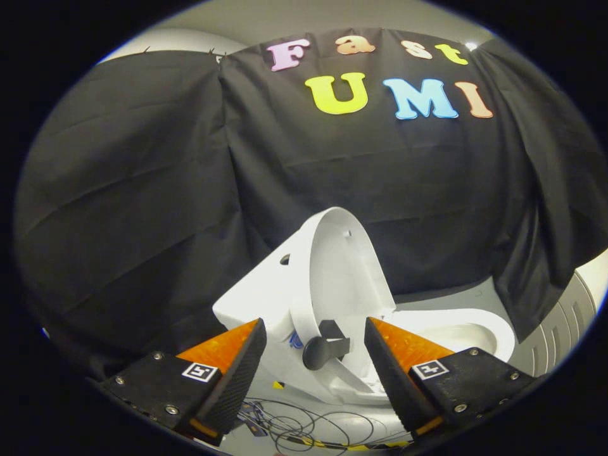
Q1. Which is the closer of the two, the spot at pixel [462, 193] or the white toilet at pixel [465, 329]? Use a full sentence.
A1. Between the white toilet at pixel [465, 329] and the spot at pixel [462, 193], the nearer to the camera turns out to be the white toilet at pixel [465, 329].

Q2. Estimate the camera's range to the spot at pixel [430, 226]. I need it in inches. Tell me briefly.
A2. The spot at pixel [430, 226] sits 38.1 inches from the camera.

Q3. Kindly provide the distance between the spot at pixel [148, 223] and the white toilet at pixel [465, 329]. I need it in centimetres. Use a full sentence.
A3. The 3D distance between the spot at pixel [148, 223] and the white toilet at pixel [465, 329] comes to 113.3 centimetres.

